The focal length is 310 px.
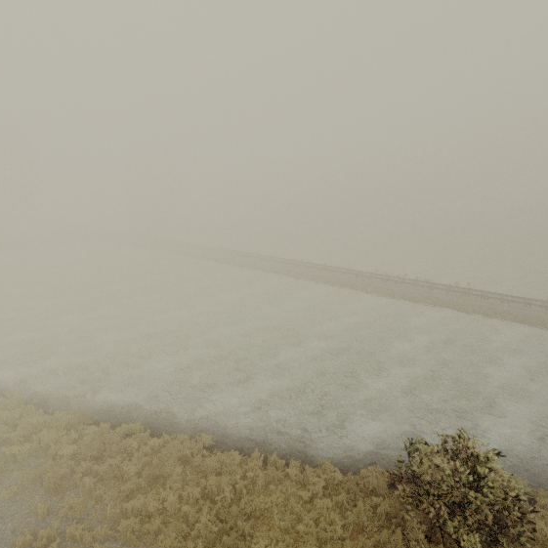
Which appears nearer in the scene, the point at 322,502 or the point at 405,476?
the point at 405,476

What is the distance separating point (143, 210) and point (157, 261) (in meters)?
28.1

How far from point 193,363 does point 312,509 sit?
10.1 m

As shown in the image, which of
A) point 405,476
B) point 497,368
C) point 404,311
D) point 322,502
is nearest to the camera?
point 405,476

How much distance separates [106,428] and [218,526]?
6.10m

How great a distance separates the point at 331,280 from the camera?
3114 cm

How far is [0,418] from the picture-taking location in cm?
1189

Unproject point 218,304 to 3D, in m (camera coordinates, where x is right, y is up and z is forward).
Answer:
(-4.69, -2.62, 26.73)

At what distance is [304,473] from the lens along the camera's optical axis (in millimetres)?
9667

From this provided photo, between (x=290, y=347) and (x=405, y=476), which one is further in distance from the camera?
(x=290, y=347)

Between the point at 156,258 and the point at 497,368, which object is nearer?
the point at 497,368

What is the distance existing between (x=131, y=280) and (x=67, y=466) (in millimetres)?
25230

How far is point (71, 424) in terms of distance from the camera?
1191 cm

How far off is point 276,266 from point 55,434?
2729cm

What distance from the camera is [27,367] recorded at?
1645 cm

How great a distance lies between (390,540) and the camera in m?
7.76

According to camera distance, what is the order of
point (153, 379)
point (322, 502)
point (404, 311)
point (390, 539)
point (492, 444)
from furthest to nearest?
point (404, 311) → point (153, 379) → point (492, 444) → point (322, 502) → point (390, 539)

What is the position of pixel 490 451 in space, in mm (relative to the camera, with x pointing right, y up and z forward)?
(5185, -4255, 7171)
